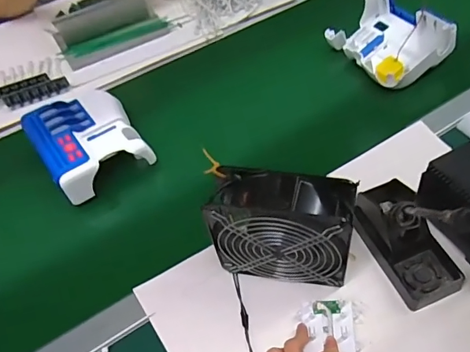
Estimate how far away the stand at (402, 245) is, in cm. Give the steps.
Edge pixels: (372, 188), (439, 300)
True span ≈ 16.0 cm
Apparent span = √((439 - 372)² + (300 - 188)²) = 131 px
Focal length ≈ 440 px
Distance from the camera = focal length × true span / apparent span = 440 × 16.0 / 131 = 53.7 cm
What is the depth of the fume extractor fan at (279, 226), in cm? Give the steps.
Edge pixels: (202, 215), (351, 235)
True span ≈ 17.1 cm
Apparent span = √((351 - 202)² + (235 - 215)²) = 150 px
Distance from the camera = focal length × true span / apparent span = 440 × 17.1 / 150 = 50.2 cm
